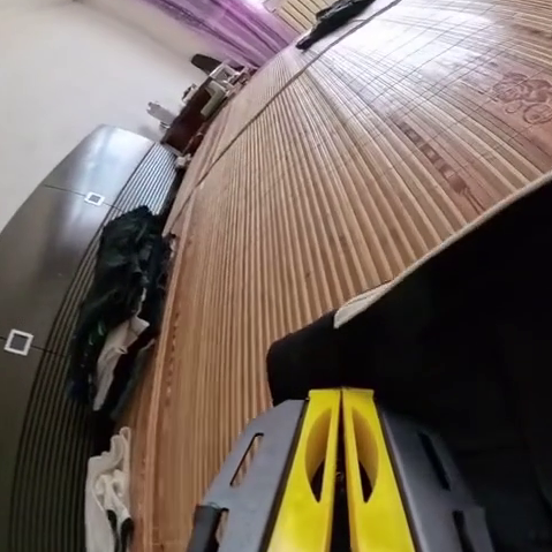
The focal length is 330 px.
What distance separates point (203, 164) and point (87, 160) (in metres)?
1.05

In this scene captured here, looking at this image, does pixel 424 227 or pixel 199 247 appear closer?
pixel 424 227

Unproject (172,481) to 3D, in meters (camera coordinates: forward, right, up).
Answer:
(0.454, -0.186, -0.317)

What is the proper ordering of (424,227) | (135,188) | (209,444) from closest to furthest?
(424,227), (209,444), (135,188)

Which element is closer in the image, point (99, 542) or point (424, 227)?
point (424, 227)

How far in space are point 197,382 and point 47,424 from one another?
928 millimetres

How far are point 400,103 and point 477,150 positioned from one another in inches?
8.57

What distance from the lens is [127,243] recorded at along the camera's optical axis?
917 millimetres

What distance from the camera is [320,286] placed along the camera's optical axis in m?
0.39

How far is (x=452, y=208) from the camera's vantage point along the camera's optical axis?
296mm

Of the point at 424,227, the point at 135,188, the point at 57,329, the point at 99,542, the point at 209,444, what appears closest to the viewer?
the point at 424,227

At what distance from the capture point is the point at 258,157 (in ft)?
2.82

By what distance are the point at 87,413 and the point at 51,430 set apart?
15.9 centimetres

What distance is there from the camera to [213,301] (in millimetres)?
623

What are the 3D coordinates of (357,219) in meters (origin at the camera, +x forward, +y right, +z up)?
(0.402, 0.097, 0.072)

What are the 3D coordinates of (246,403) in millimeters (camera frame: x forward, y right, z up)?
(389, -41, -156)

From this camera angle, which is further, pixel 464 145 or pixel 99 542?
pixel 99 542

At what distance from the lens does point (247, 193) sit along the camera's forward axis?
780 millimetres

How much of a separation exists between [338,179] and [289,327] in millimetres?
240

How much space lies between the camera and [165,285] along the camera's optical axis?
39.69 inches

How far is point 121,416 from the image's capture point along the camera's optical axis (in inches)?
38.27

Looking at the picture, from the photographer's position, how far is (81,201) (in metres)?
1.78

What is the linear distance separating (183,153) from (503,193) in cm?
279.4
